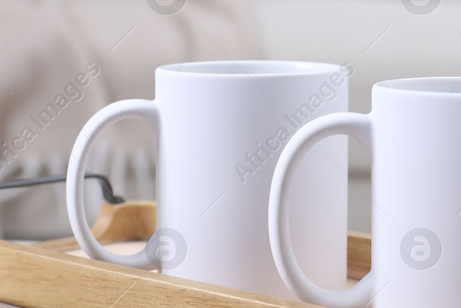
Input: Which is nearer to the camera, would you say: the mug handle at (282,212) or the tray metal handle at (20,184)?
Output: the mug handle
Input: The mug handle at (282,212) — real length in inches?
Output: about 2.7 inches
